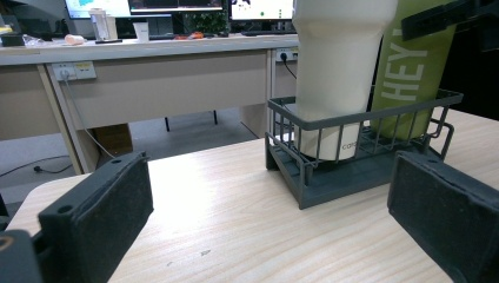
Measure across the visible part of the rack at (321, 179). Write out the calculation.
Physical span: about 25.2 cm
Edges: (266, 154), (448, 145)
Apparent span = sqrt((448 - 266)^2 + (154 - 145)^2) = 182 px
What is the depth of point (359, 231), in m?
0.255
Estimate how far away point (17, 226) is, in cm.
27.3
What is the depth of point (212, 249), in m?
0.238
